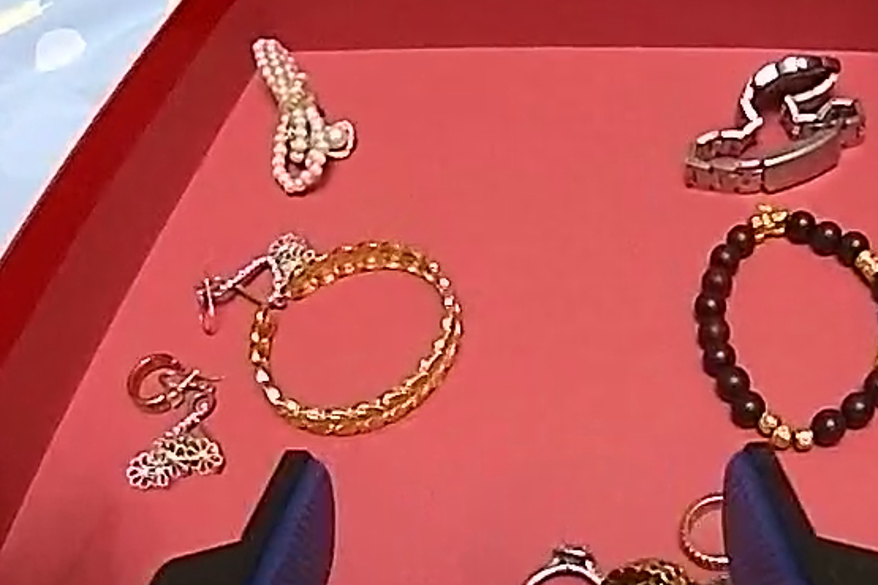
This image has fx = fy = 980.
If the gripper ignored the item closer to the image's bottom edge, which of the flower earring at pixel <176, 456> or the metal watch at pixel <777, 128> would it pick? The metal watch
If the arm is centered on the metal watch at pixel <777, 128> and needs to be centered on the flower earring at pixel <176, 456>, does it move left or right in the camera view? Left
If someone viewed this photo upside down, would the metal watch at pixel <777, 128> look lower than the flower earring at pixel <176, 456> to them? Yes
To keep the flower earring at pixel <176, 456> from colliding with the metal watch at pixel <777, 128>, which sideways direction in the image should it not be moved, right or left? Right
